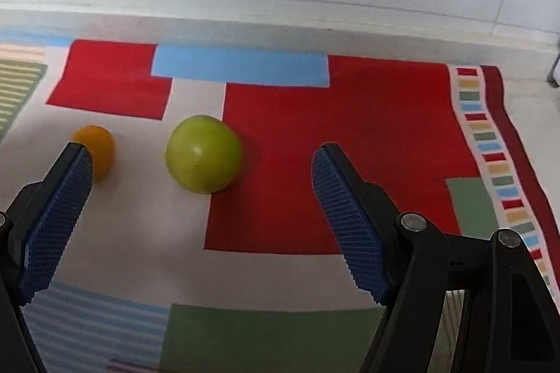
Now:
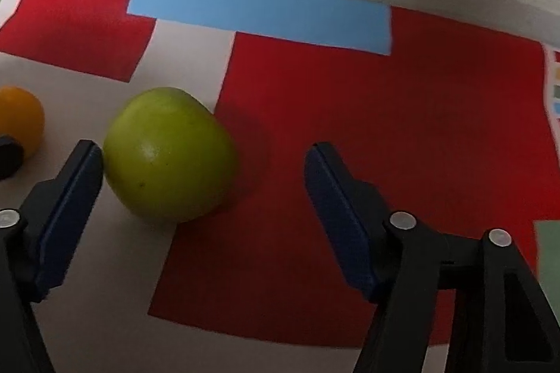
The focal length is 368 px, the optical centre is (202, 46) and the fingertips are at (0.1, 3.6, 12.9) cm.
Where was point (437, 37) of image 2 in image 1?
[362, 71]
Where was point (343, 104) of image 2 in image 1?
[301, 119]
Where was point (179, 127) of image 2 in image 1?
[214, 130]
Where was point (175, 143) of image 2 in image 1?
[214, 140]
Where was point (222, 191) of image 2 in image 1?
[236, 174]
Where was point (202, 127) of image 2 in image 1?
[225, 130]
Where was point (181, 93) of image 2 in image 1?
[209, 117]
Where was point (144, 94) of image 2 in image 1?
[187, 119]
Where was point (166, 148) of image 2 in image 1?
[208, 148]
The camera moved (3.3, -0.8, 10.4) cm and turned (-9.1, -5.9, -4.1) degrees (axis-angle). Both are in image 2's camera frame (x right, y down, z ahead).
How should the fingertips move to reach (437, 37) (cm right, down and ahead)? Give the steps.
Match in image 1: (362, 71)
Lens distortion: too large to triangulate
Estimated depth ≈ 18.7 cm
Right of the camera ≈ 14.0 cm
Down from the camera ≈ -0.6 cm
From the fingertips = (right, down, depth) − fingertips = (14.0, -0.6, 18.7) − (0.1, 3.6, 12.9) = (13.9, -4.2, 5.8) cm
If I closed now, would that point be between the fingertips? no
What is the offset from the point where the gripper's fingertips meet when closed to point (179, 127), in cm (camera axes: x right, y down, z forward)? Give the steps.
Match in image 1: (214, 130)
Lens distortion: small
Corrected for the turn = (214, 130) rotated by (9.1, 5.9, 4.1) degrees = (248, 73)
Disparity in x = 248 − 179 = 69 px
Pixels from centre = 248 − 202 = 46 px
Depth = (focal length × move right − pixels from centre × move ahead) ÷ disparity = (368 × 3.3 − 46 × 10.4) ÷ 69 = (1214.4 − 478.4) ÷ 69 = 736 ÷ 69 = 10.7 cm
Right of the camera = (x − centre x) × depth ÷ focal length = (179 − 202) × 10.7 ÷ 368 = -0.7 cm
Down from the camera = (y − centre y) × depth ÷ focal length = (127 − 46) × 10.7 ÷ 368 = 2.4 cm
From the fingertips = (right, down, depth) − fingertips = (-0.7, 2.4, 10.7) − (0.1, 3.6, 12.9) = (-0.8, -1.2, -2.2) cm
If I closed now, would that point be between the fingertips? no
